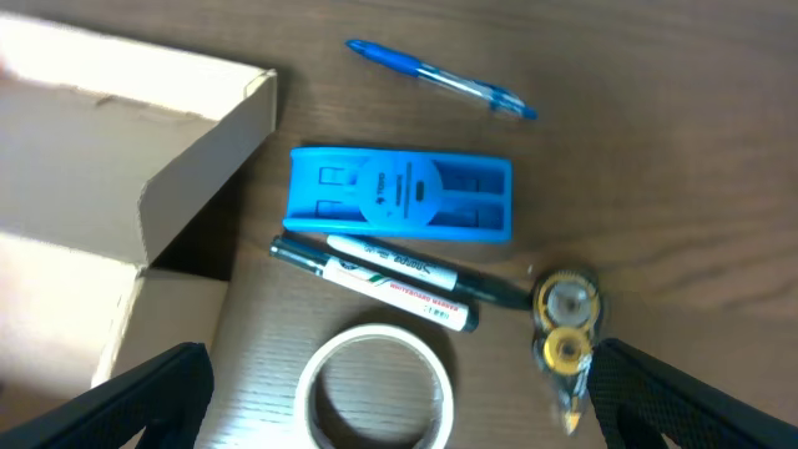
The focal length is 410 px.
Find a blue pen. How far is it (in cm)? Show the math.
Position in the image: (503, 100)
Edges: (349, 46), (535, 112)
Apparent size = √((535 − 349)² + (112 − 46)²) = 197 px
True size ≈ 13.9 cm
Depth = focal length × true size / apparent size = 410 × 13.9 / 197 = 28.9 cm
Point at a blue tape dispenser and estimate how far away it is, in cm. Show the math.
Position in the image: (367, 191)
Edges: (289, 187), (511, 200)
Apparent size = √((511 − 289)² + (200 − 187)²) = 222 px
True size ≈ 14.2 cm
Depth = focal length × true size / apparent size = 410 × 14.2 / 222 = 26.2 cm
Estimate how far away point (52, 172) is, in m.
0.203
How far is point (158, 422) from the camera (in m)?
0.082
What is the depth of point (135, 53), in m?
0.253
